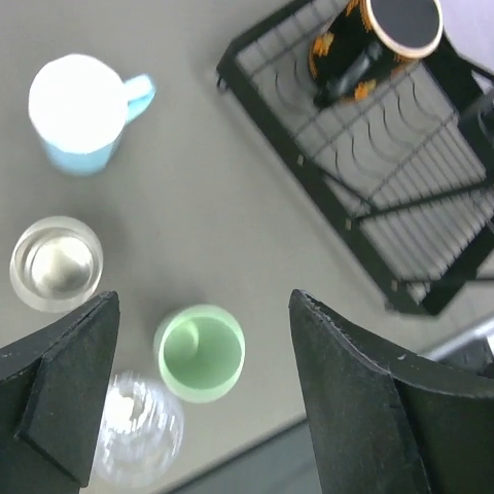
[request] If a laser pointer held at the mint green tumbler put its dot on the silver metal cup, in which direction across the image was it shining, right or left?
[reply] left
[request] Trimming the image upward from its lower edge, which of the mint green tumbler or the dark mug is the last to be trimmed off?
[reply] the dark mug
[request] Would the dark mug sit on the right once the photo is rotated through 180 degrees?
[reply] no
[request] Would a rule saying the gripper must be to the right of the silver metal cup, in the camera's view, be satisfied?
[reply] yes
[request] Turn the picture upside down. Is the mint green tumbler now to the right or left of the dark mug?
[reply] right
